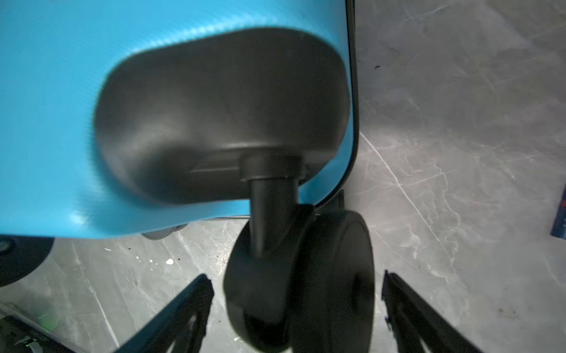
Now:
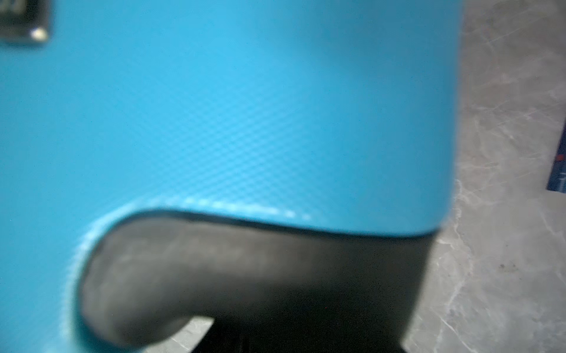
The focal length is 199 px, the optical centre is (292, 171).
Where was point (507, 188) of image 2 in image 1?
[508, 228]
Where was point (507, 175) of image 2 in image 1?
[508, 215]
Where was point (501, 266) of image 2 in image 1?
[500, 310]
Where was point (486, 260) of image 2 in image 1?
[484, 301]
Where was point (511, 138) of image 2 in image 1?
[513, 178]
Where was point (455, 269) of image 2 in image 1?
[449, 305]
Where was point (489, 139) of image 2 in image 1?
[489, 176]
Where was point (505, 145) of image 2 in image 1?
[506, 184]
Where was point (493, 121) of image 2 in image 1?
[494, 159]
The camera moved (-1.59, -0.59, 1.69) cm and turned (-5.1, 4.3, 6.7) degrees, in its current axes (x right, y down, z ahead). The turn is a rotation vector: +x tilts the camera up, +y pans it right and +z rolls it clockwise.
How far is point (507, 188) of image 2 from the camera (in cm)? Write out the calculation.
Same point in image 1: (508, 228)
Lens distortion: small
Corrected for the turn = (508, 228) rotated by (5.1, -4.3, -6.7) degrees = (479, 184)
Shift in x = 479 − 507 = -28 px
Pixels from centre = 479 − 292 = 187 px
Depth = (focal length × move right − pixels from centre × move ahead) ÷ shift = (199 × (-1.59) − 187 × 1.69) ÷ (-28) = (-316.41 − 316.03) ÷ (-28) = -632.44 ÷ (-28) = 22.6 cm
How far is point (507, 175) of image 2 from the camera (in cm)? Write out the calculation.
Same point in image 1: (508, 215)
Lens distortion: small
Corrected for the turn = (508, 215) rotated by (5.1, -4.3, -6.7) degrees = (478, 172)
Shift in x = 478 − 507 = -29 px
Pixels from centre = 478 − 292 = 186 px
Depth = (focal length × move right − pixels from centre × move ahead) ÷ shift = (199 × (-1.59) − 186 × 1.69) ÷ (-29) = (-316.41 − 314.34) ÷ (-29) = -630.75 ÷ (-29) = 21.8 cm
